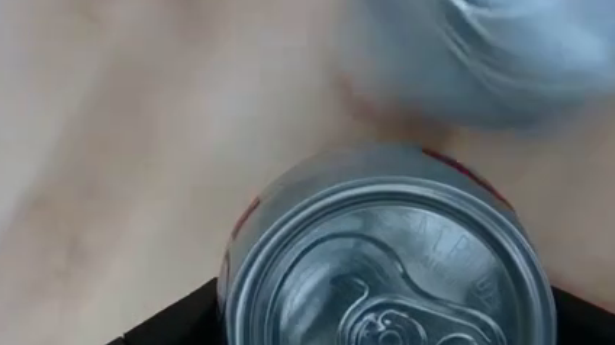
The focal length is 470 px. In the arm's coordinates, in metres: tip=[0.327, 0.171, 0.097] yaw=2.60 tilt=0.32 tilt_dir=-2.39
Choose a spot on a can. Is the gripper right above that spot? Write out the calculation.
Can: pixel (385, 292)
Going straight down, the gripper lands at: (377, 301)
Offset right in the image: about -0.003 m
Offset up in the image: about 0.007 m
Image right, in the arm's axes = (cos(yaw), sin(yaw)) = (cos(2.60), sin(2.60)) = (-0.857, 0.516)
Image up, in the arm's axes = (-sin(yaw), cos(yaw)) = (-0.516, -0.857)
Move = offset right * image right + offset up * image up = -0.003 * (-0.857, 0.516) + 0.007 * (-0.516, -0.857) = (-0.001, -0.008) m
Target = tip + move = (0.327, 0.171) + (-0.001, -0.008) = (0.326, 0.163) m
Length of the move = sqrt((-0.001)^2 + (-0.008)^2) = 0.008 m
Lined up (within 0.02 m)? 0.008 < 0.02, so yes
